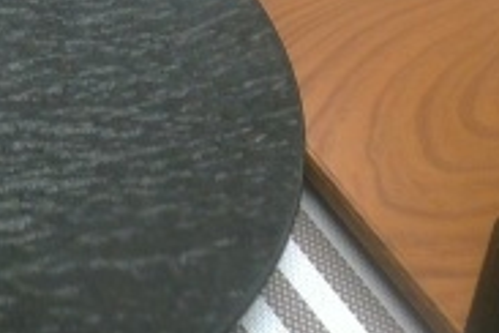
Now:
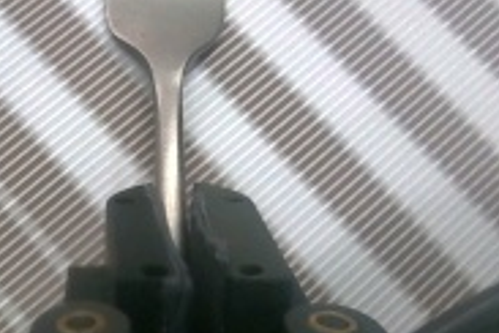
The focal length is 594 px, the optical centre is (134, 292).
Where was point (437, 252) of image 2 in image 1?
out of view
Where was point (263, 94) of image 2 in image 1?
out of view
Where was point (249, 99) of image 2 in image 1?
out of view
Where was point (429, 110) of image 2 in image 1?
out of view
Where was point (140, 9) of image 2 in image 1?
out of view
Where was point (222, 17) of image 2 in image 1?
out of view
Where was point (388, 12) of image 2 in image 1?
out of view
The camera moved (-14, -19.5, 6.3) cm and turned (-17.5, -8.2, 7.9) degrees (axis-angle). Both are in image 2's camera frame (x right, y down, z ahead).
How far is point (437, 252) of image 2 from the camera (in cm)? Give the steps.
Same point in image 1: out of view, so can't triangulate
Depth ≈ 11.1 cm
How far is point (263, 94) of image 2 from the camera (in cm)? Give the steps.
Same point in image 1: out of view, so can't triangulate
Depth ≈ 11.4 cm
